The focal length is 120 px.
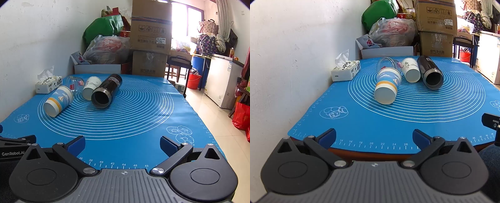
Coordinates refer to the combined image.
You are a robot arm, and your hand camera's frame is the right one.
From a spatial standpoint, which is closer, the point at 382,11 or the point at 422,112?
the point at 422,112

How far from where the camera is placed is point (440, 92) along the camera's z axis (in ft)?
0.969

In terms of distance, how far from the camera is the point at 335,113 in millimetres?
277

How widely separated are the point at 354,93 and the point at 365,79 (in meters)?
0.099

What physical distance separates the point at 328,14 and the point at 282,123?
1.576 ft

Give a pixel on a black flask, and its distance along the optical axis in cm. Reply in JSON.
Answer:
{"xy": [430, 72], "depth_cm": 28.1}

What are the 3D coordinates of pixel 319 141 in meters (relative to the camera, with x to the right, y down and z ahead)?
(-0.053, 0.037, 0.097)

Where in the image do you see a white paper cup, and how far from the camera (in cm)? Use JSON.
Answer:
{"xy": [411, 70], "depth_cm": 33.9}

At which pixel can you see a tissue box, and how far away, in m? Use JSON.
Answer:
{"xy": [346, 70], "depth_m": 0.424}

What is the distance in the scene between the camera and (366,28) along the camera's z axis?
873mm

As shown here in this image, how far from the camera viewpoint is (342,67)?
1.429ft

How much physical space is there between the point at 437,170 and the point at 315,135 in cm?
23.7

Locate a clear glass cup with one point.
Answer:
(386,64)

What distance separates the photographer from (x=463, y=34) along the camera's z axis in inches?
22.90

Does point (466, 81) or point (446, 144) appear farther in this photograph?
point (466, 81)

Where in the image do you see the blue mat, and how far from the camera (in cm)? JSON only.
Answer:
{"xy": [390, 125], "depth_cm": 22.3}

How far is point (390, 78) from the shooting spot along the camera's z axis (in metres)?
0.274

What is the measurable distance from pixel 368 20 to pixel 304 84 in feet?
2.537

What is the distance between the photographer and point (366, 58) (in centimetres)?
78.3

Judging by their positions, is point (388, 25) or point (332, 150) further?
point (388, 25)

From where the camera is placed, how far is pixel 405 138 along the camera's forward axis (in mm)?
190

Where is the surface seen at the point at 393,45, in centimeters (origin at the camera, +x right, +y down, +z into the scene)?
(12.2, -37.6, 71.2)
